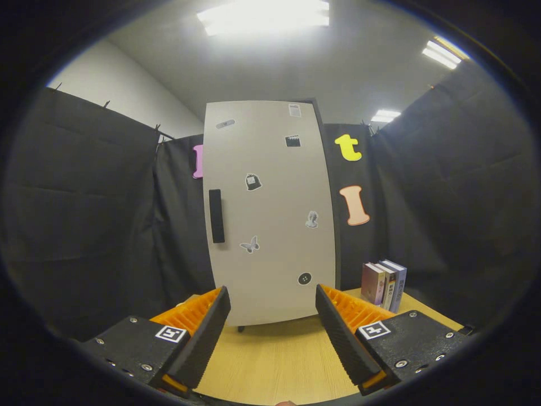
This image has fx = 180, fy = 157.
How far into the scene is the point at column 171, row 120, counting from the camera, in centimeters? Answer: I'd say 186.7 centimeters.
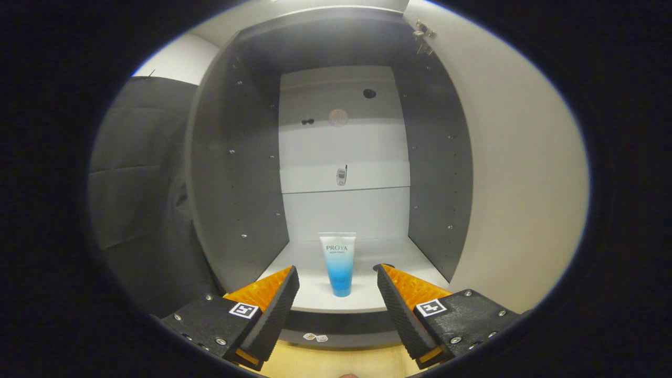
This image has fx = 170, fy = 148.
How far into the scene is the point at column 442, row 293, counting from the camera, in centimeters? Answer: I'd say 7.9 centimeters.
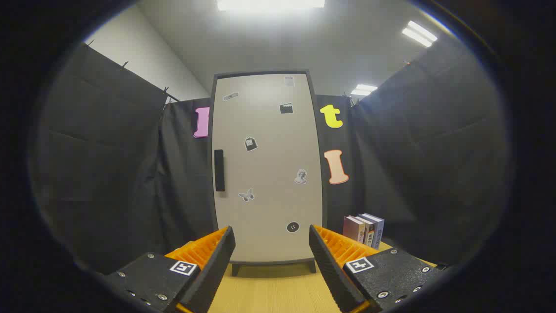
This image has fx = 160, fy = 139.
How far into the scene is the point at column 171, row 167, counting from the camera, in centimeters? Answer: I'd say 111.4 centimeters.
